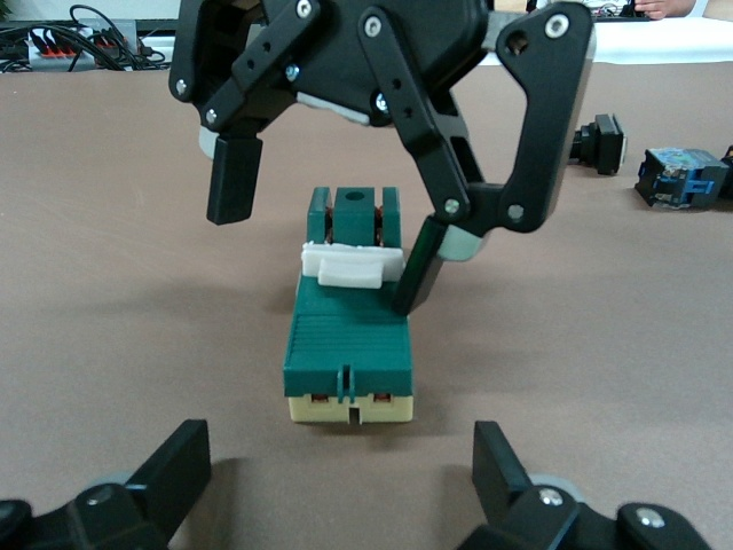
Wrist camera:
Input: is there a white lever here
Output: yes
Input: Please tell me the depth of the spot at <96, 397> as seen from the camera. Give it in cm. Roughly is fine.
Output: 17 cm
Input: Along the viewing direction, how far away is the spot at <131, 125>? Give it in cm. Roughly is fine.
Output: 45 cm
